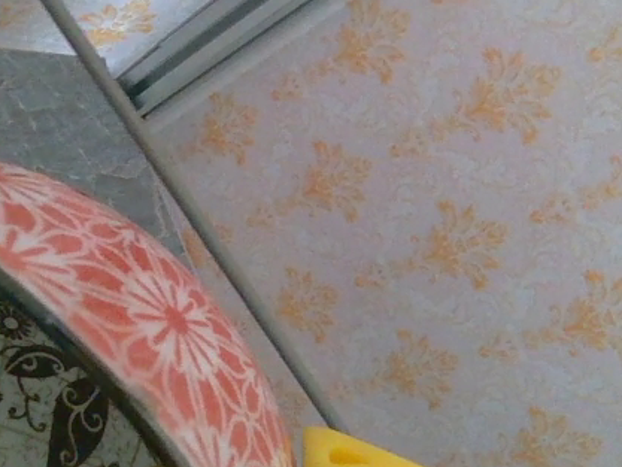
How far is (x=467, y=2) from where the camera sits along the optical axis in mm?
344

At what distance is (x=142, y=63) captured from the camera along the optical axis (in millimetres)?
418

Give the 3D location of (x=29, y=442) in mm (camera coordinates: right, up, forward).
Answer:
(-58, -43, 116)

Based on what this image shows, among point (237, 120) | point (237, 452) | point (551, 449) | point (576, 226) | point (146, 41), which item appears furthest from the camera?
point (237, 120)

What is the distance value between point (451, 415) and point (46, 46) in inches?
13.84

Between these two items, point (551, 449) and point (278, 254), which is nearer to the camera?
point (551, 449)

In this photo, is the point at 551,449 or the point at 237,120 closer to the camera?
the point at 551,449

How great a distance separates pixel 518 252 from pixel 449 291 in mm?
50

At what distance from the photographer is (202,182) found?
451 mm

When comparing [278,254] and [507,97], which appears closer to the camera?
[507,97]

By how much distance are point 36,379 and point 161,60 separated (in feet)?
1.10

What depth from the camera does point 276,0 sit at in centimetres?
36.9

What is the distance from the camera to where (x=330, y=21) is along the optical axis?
1.255ft

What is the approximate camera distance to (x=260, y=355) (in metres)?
0.45

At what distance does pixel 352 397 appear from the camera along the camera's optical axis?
427 millimetres

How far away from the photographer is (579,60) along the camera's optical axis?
0.33m

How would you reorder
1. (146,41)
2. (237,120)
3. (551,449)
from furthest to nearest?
(237,120) → (146,41) → (551,449)

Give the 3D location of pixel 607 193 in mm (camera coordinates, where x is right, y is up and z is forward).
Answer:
(165, 22, 332)

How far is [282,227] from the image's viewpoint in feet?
1.40

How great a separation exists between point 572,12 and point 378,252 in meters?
0.18

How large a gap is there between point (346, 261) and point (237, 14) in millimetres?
181

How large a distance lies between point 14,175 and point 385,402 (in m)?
0.38

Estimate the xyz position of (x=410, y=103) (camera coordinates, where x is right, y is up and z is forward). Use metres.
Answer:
(0.062, 0.081, 0.370)
